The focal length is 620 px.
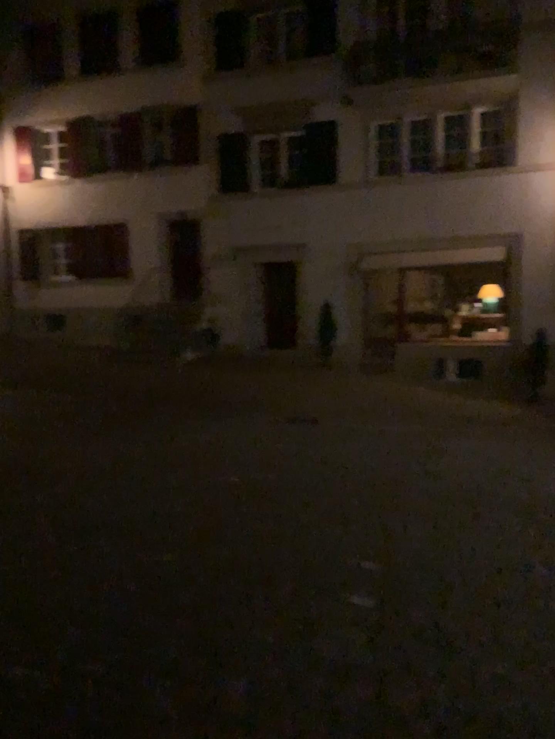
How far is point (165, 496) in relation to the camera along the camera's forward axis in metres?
4.81

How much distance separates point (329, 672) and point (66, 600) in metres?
1.39

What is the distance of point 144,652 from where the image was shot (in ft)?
9.00

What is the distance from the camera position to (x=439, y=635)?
9.92 ft

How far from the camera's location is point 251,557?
3830 mm

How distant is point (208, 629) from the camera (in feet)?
9.71

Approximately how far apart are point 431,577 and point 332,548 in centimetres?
66

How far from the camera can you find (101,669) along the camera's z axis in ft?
8.55

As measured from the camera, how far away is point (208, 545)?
13.0 ft

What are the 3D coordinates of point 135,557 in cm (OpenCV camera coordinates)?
(-84, 117, 372)

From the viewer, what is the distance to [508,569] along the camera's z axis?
152 inches

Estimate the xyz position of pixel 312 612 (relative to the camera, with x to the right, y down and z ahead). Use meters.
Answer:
(0.18, 1.28, 3.18)

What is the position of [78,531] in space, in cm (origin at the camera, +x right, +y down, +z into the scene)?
(-128, 110, 403)

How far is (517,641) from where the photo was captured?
119 inches
